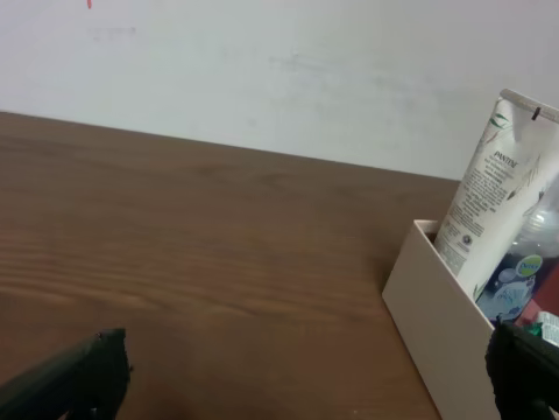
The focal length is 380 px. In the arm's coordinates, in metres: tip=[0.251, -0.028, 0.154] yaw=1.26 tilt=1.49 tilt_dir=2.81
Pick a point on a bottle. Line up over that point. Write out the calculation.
Bottle: pixel (529, 261)
Going straight down, the gripper lands: below the image
Gap right in the image ≈ 0.215 m
Gap up in the image ≈ 0.184 m
Image right, in the arm's axes = (cos(yaw), sin(yaw)) = (cos(1.26), sin(1.26)) = (0.306, 0.952)
Image up, in the arm's axes = (-sin(yaw), cos(yaw)) = (-0.952, 0.306)
Move = gap right * image right + gap up * image up = 0.215 * (0.306, 0.952) + 0.184 * (-0.952, 0.306) = (-0.109, 0.261) m
New position = tip + move = (0.251, -0.028) + (-0.109, 0.261) = (0.142, 0.233) m
Length of the move = sqrt((-0.109)^2 + 0.261^2) = 0.283 m
Already lined up (within 0.02 m)? 0.283 >= 0.02, so no
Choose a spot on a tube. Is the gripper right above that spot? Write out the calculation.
Tube: pixel (535, 134)
Going straight down, the gripper lands: below the image
Gap right in the image ≈ 0.150 m
Gap up in the image ≈ 0.171 m
Image right, in the arm's axes = (cos(yaw), sin(yaw)) = (cos(1.26), sin(1.26)) = (0.306, 0.952)
Image up, in the arm's axes = (-sin(yaw), cos(yaw)) = (-0.952, 0.306)
Move = gap right * image right + gap up * image up = 0.150 * (0.306, 0.952) + 0.171 * (-0.952, 0.306) = (-0.117, 0.195) m
New position = tip + move = (0.251, -0.028) + (-0.117, 0.195) = (0.134, 0.167) m
Length of the move = sqrt((-0.117)^2 + 0.195^2) = 0.227 m
Lined up (within 0.02 m)? 0.227 >= 0.02, so no
